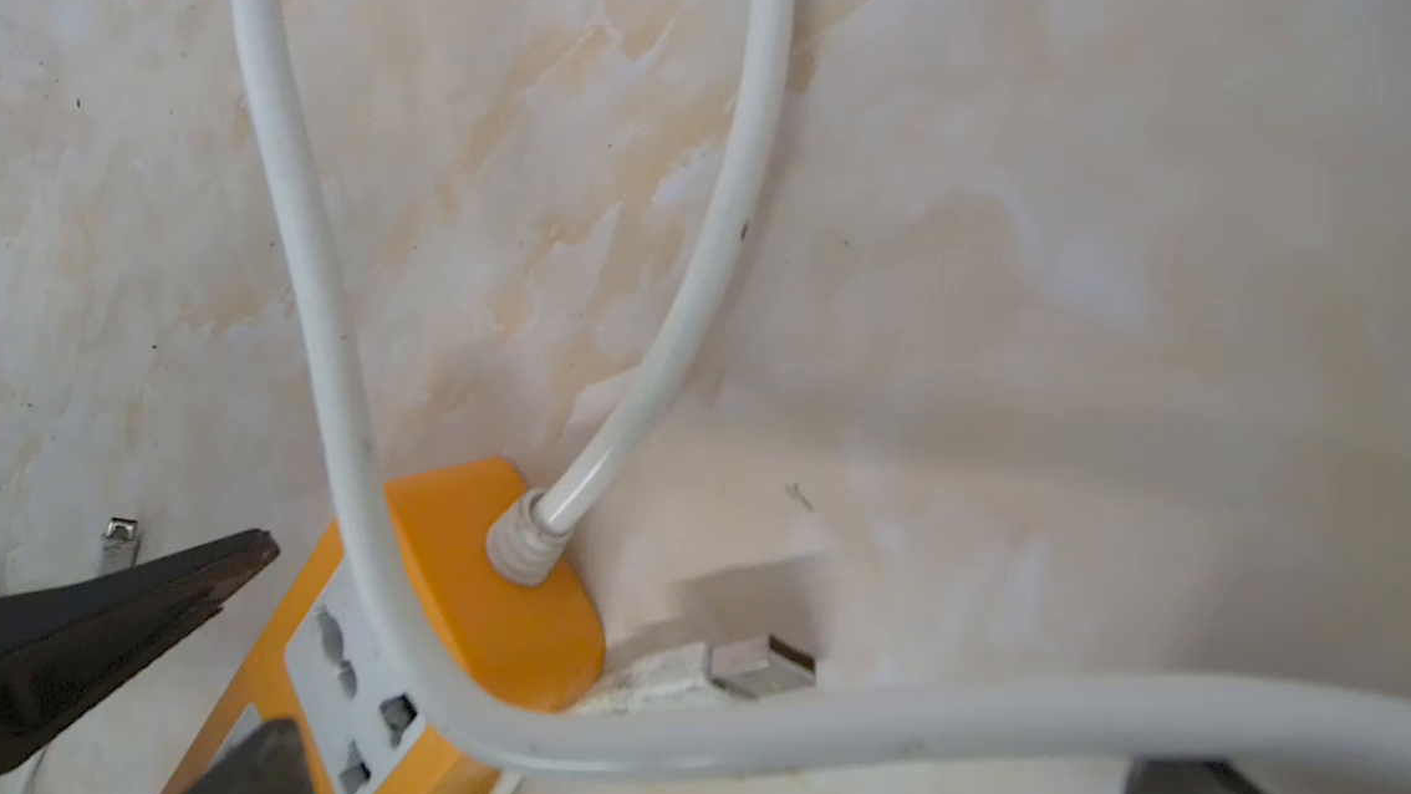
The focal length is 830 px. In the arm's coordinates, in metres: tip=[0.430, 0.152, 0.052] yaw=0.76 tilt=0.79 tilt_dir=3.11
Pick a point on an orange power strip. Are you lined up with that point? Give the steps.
Orange power strip: pixel (513, 624)
Where the gripper would land if it went straight down: (873, 676)
Offset right in the image ~ -0.059 m
Offset up in the image ~ 0.002 m
Image right, in the arm's axes = (cos(yaw), sin(yaw)) = (cos(0.76), sin(0.76)) = (0.725, 0.689)
Image up, in the arm's axes = (-sin(yaw), cos(yaw)) = (-0.689, 0.725)
Move = offset right * image right + offset up * image up = -0.059 * (0.725, 0.689) + 0.002 * (-0.689, 0.725) = (-0.044, -0.039) m
New position = tip + move = (0.430, 0.152) + (-0.044, -0.039) = (0.386, 0.113) m
Length of the move = sqrt((-0.044)**2 + (-0.039)**2) = 0.059 m
Lined up (within 0.02 m)? 0.059 >= 0.02, so no
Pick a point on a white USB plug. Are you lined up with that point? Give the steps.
White USB plug: pixel (760, 662)
Where the gripper would land if it went straight down: (873, 676)
Offset right in the image ~ -0.018 m
Offset up in the image ~ 0.000 m
Image right, in the arm's axes = (cos(yaw), sin(yaw)) = (cos(0.76), sin(0.76)) = (0.725, 0.689)
Image up, in the arm's axes = (-sin(yaw), cos(yaw)) = (-0.689, 0.725)
Move = offset right * image right + offset up * image up = -0.018 * (0.725, 0.689) + 0.000 * (-0.689, 0.725) = (-0.013, -0.012) m
New position = tip + move = (0.430, 0.152) + (-0.013, -0.012) = (0.417, 0.140) m
Length of the move = sqrt((-0.013)**2 + (-0.012)**2) = 0.018 m
Lined up (within 0.02 m)? 0.018 < 0.02, so yes
